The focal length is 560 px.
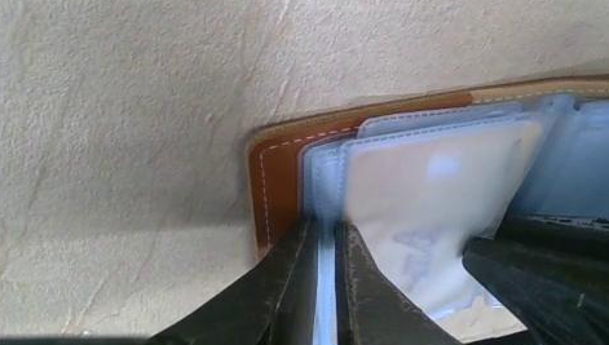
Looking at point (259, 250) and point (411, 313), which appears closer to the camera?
point (411, 313)

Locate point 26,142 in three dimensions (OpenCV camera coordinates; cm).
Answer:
(-5.5, -0.6, 11.6)

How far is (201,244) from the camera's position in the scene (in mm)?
153

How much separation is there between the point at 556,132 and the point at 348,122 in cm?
6.0

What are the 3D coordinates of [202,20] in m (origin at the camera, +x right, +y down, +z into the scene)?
(-0.019, -0.029, 0.106)

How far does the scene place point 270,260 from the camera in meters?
0.113

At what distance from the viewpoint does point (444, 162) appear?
0.143 m

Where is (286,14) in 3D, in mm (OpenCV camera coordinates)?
(-3, -31, 109)

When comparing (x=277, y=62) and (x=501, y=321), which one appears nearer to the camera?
(x=277, y=62)

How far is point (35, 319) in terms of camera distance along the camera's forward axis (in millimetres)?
157

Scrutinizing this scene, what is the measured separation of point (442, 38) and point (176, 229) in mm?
81

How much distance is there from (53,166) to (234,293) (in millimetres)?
53

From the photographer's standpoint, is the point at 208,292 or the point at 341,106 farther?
the point at 208,292

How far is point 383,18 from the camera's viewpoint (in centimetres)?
11.6

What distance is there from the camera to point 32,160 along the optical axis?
11.9cm

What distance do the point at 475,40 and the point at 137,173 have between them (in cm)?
8.3

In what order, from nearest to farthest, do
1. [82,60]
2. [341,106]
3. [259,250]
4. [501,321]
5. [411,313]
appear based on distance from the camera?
[411,313]
[82,60]
[341,106]
[259,250]
[501,321]

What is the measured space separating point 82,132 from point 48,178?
0.048ft

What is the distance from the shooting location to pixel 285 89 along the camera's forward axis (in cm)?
12.3

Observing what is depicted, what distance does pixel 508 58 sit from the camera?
13.3 cm

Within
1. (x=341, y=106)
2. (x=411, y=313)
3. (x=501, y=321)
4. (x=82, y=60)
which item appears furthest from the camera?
(x=501, y=321)

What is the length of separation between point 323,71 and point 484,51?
0.040m

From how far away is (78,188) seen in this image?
12.8cm
